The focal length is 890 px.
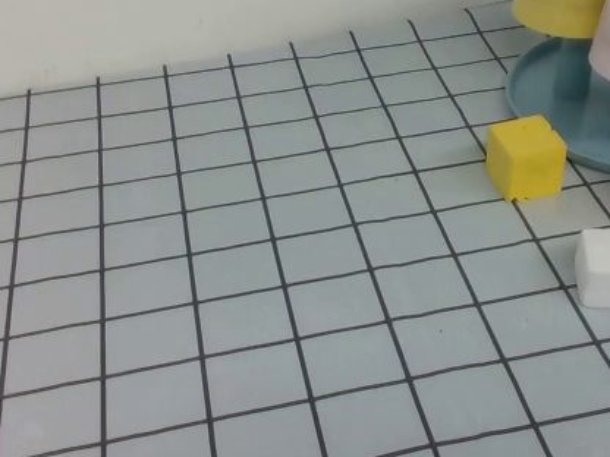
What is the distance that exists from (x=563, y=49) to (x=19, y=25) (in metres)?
0.36

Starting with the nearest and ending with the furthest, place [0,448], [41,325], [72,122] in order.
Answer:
[0,448] → [41,325] → [72,122]

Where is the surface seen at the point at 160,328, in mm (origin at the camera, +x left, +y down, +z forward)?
(73, 51, 461)

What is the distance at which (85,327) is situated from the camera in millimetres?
466

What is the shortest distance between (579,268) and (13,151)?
1.194ft

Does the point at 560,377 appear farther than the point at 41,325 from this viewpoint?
No

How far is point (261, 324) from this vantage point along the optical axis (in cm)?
45.8

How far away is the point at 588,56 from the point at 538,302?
0.17 m

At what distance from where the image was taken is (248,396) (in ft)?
1.39

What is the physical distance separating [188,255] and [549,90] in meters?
0.28

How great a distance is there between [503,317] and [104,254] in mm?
223

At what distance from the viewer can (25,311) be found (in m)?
0.48

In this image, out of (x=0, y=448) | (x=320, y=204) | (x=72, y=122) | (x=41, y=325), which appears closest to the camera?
(x=0, y=448)

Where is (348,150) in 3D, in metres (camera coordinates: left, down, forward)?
(-0.028, -0.050, 0.572)

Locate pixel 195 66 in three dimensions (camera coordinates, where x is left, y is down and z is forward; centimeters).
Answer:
(8.0, -11.9, 66.5)

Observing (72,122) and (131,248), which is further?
(72,122)

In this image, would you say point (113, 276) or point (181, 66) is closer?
point (113, 276)

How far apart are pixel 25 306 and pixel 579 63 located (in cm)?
37.3

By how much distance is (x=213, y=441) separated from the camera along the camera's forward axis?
40.4 centimetres

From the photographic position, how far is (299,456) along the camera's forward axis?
15.52 inches

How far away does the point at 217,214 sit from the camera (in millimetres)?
529

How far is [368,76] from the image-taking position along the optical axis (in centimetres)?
64.0

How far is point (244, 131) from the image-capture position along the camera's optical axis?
595 mm
